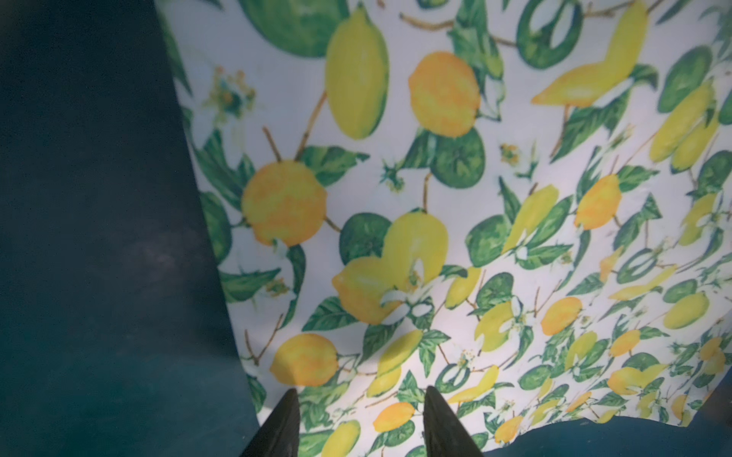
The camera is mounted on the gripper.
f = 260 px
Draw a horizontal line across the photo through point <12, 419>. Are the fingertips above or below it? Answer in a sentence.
The fingertips appear above point <12, 419> in the photo.
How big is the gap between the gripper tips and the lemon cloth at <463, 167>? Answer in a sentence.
Right now, the lemon cloth at <463, 167> is 0.079 meters from the gripper tips.
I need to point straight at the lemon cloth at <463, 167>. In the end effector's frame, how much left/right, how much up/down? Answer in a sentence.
The in-plane displacement from the gripper axis to the lemon cloth at <463, 167> amounts to 0.032 meters right and 0.069 meters up.
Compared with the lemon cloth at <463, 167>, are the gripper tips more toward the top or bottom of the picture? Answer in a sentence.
The gripper tips are nearer the bottom of the picture than the lemon cloth at <463, 167>.
